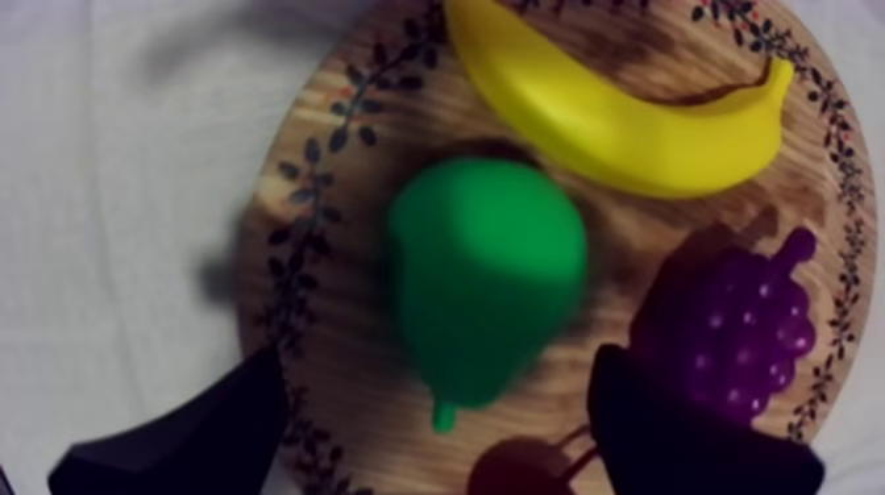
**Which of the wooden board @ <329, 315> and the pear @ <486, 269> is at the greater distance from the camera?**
wooden board

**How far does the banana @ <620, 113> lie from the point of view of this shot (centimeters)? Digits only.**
14.5

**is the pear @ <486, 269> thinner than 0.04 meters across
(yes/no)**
No

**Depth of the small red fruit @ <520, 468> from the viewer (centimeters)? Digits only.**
20.2

